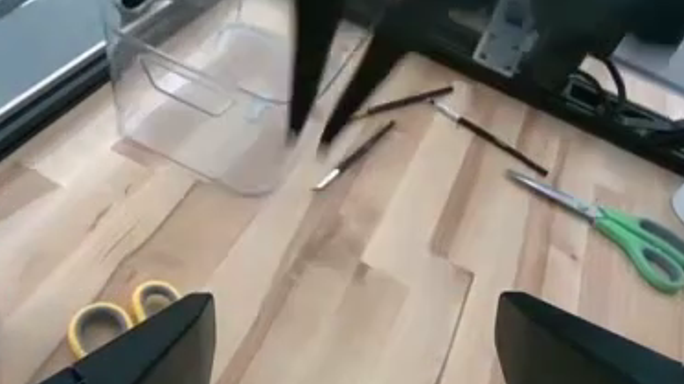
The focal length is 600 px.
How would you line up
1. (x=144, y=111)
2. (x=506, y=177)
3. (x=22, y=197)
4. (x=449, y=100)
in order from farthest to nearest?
(x=449, y=100) → (x=506, y=177) → (x=144, y=111) → (x=22, y=197)

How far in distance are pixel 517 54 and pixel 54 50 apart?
5.286 ft

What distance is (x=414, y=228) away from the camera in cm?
50.3

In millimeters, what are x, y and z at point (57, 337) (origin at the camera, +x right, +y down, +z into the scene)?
(-175, 89, 352)

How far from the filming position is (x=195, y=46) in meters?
0.594

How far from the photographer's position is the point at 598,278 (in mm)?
523

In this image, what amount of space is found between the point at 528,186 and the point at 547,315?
50.8cm

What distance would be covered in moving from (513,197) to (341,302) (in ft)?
0.732

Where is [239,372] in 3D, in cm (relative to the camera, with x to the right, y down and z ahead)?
(-6.5, 11.4, 37.1)

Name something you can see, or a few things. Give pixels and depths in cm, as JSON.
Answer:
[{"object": "green-handled scissors", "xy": [624, 230], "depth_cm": 56.6}]

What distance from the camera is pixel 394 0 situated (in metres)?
0.195

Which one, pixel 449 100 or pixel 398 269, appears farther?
pixel 449 100

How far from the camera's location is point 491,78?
687mm

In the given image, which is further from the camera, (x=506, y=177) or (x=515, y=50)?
(x=515, y=50)

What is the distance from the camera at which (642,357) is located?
8.0 centimetres

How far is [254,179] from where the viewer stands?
0.467 meters

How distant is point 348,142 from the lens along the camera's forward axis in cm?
55.5

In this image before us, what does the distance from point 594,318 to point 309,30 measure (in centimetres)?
38.8
